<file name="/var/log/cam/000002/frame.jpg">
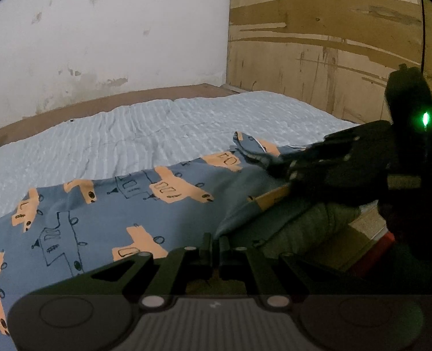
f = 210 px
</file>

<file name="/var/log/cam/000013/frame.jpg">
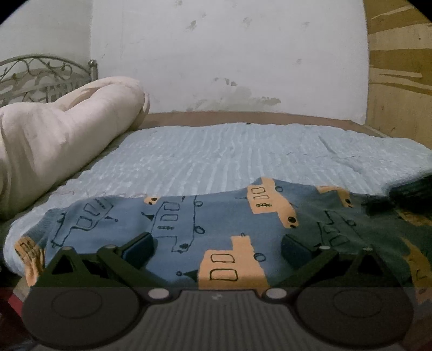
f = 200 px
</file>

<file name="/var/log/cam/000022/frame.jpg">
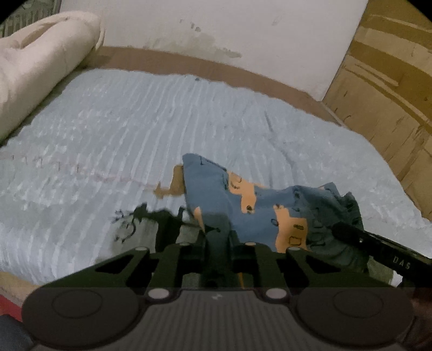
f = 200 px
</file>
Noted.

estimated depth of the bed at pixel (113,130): 11.8 in
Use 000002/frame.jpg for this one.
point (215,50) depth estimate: 55.5 in
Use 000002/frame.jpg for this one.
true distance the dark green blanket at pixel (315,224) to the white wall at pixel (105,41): 59.7 in
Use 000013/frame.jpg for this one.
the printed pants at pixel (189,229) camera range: 6.7 in
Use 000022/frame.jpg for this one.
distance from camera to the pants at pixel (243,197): 8.7 in
